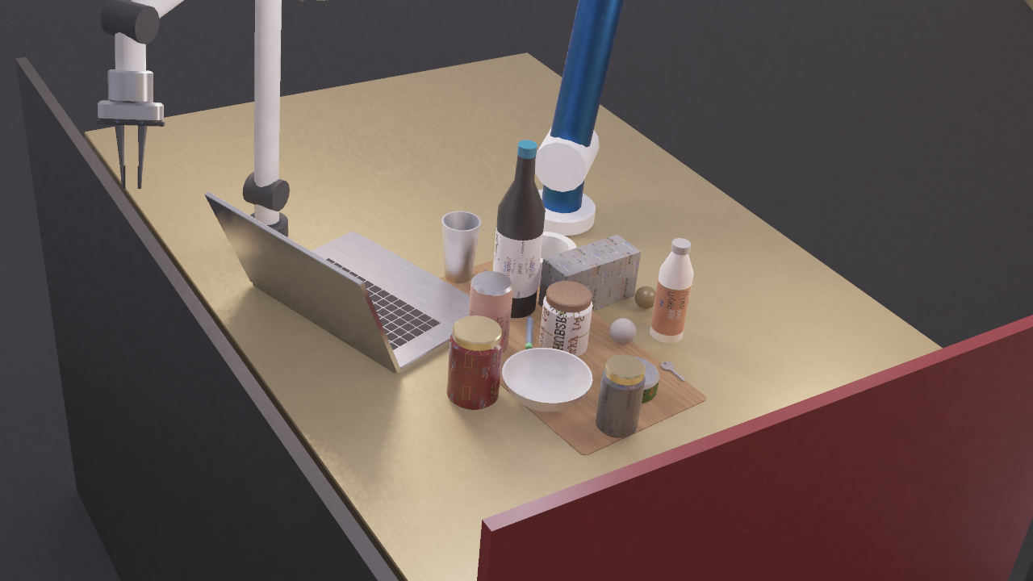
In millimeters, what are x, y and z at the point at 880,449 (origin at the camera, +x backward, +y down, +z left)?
(-1749, 210, -483)

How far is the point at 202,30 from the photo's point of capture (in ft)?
17.422

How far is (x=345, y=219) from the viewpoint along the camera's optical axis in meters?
2.396

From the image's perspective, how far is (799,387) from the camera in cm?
207.4

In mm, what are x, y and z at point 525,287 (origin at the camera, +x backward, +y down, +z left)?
(-2142, -5, -15)

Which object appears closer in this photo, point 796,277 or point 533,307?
point 533,307

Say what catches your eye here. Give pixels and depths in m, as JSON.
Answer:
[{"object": "cup", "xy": [459, 244], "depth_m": 2.193}, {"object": "bottle", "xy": [672, 294], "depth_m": 2.095}]

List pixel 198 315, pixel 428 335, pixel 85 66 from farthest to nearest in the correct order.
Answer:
pixel 85 66
pixel 428 335
pixel 198 315

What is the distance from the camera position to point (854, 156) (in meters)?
4.810

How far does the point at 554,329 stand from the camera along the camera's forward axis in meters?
2.055

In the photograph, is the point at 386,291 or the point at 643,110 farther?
the point at 643,110

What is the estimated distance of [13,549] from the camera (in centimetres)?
288.8

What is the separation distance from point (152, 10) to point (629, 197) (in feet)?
3.356

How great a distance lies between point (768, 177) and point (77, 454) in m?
2.633

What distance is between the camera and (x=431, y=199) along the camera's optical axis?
2479 mm

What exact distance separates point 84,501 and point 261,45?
1.363 metres

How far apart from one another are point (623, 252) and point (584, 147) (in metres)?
0.247

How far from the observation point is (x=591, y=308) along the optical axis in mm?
2058
